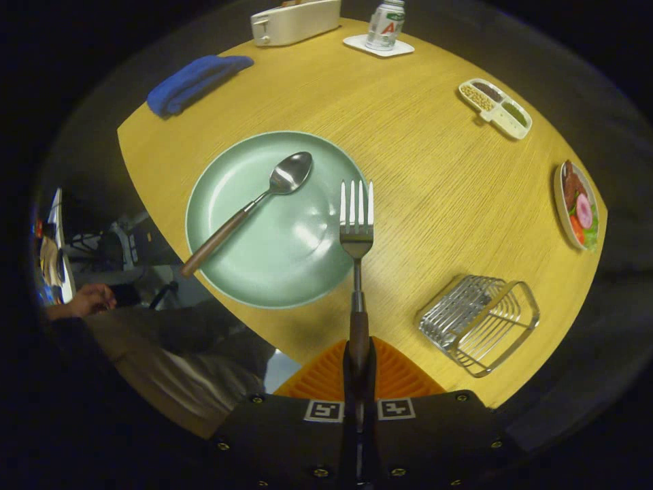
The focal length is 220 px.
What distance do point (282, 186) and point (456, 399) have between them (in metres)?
0.253

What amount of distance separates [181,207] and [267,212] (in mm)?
140

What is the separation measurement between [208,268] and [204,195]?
0.099 meters

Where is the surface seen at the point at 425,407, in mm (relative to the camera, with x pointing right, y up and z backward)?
(33, -68, -54)

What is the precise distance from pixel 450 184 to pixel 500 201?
0.086 m

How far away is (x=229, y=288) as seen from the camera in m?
0.225

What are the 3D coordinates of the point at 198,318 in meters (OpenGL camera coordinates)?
(-0.317, -0.194, -0.450)

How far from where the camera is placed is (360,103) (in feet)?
0.845

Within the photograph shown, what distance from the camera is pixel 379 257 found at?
246mm

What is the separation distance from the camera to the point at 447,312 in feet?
0.661

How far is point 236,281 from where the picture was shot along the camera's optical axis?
0.235m

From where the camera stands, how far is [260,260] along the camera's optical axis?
0.244 m

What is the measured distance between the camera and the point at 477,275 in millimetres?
234

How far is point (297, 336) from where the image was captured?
0.246 m

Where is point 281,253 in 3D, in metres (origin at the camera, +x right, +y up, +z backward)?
(-0.050, -0.010, -0.244)

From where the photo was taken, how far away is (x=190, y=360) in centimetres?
24.6

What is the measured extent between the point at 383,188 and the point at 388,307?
162mm

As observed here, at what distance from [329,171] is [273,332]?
227 millimetres
